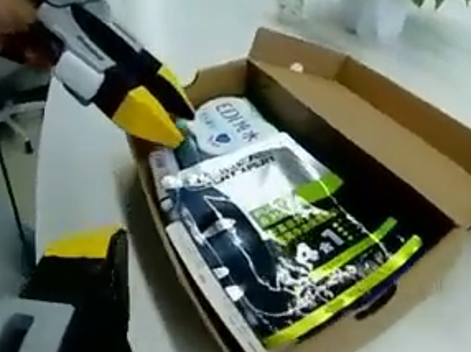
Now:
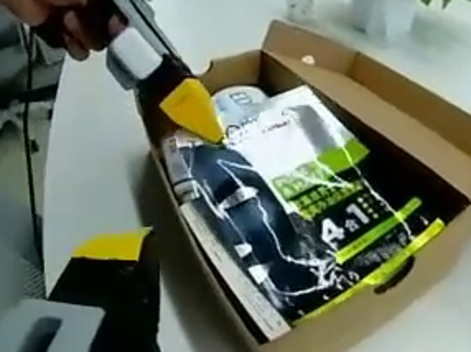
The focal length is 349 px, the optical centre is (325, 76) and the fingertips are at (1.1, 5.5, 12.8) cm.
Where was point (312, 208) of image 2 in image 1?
[287, 235]
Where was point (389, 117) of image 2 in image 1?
[378, 129]
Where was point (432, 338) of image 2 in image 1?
out of view
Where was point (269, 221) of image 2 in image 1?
[245, 248]
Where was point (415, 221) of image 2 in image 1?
[391, 239]
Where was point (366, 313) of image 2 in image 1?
[345, 336]
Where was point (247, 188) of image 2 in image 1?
[226, 219]
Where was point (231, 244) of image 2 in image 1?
[210, 267]
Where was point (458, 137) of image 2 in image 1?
[449, 146]
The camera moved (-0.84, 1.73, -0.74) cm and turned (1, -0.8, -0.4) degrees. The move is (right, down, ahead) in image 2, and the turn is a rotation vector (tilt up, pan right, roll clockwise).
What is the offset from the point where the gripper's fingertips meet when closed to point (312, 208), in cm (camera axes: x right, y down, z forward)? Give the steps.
Same point in image 1: (287, 235)
Lens distortion: too large to triangulate
Depth by eye ≈ 20.4 cm
Right of the camera ≈ -0.8 cm
Down from the camera ≈ 8.2 cm
From the fingertips = (right, down, depth) - fingertips = (-0.8, 8.2, 20.4) - (1.1, 5.5, 12.8) = (-1.9, 2.7, 7.6) cm
Between the fingers? no
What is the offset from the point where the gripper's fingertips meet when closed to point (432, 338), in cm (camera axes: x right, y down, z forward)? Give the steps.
Same point in image 1: out of view, so can't triangulate
Depth by eye ≈ 18.2 cm
Right of the camera ≈ 7.4 cm
Down from the camera ≈ 18.1 cm
From the fingertips = (right, down, depth) - fingertips = (7.4, 18.1, 18.2) - (1.1, 5.5, 12.8) = (6.3, 12.6, 5.4) cm
Between the fingers? no
